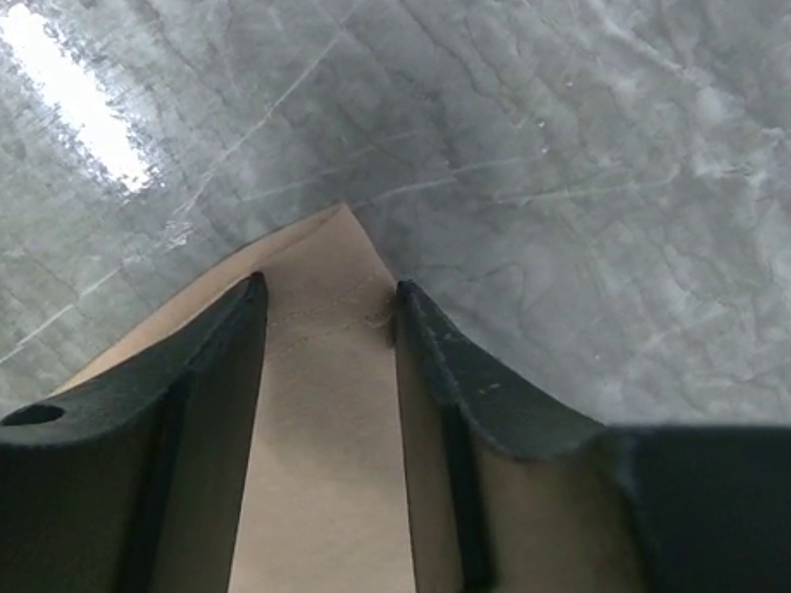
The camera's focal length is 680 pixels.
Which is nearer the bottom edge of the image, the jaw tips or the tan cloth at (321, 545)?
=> The tan cloth at (321, 545) is nearer the bottom of the image than the jaw tips.
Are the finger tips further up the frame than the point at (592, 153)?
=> No.
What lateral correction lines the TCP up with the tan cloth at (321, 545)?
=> Estimate: 0.3 cm left.
